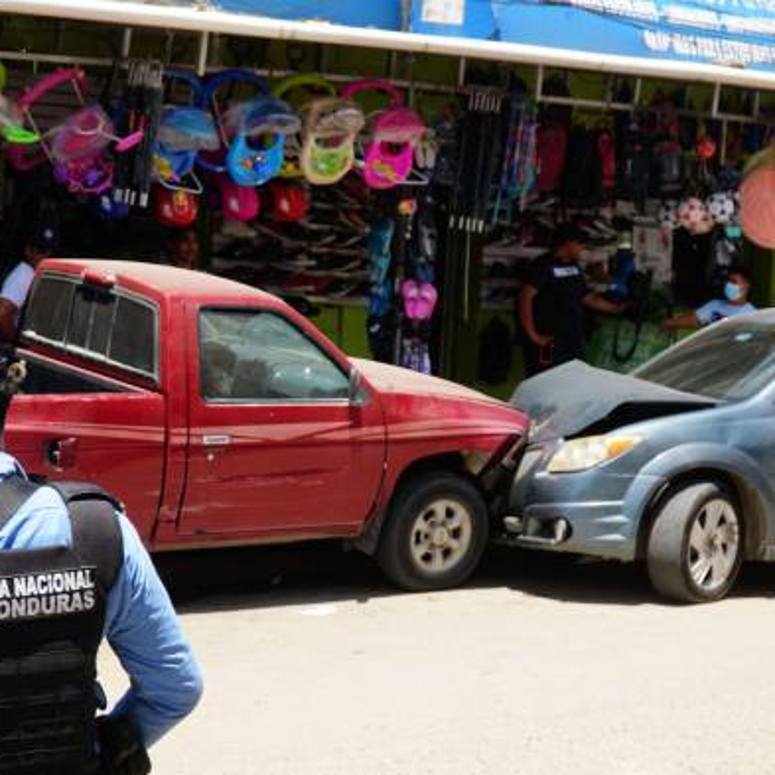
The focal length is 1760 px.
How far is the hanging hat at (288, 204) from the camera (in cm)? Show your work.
Edge pixels: (290, 182), (290, 222)
True size ~ 29.6 cm
Size in pixels = 222 - 182 = 40 px
Distance from the camera = focal length * true size / size in pixels = 1760 * 29.6 / 40 = 1302.4 cm
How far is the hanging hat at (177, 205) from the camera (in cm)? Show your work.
Edge pixels: (155, 206), (199, 206)
True size ~ 30.7 cm
Size in pixels = 199 - 155 = 44 px
Distance from the camera = focal length * true size / size in pixels = 1760 * 30.7 / 44 = 1228.0 cm
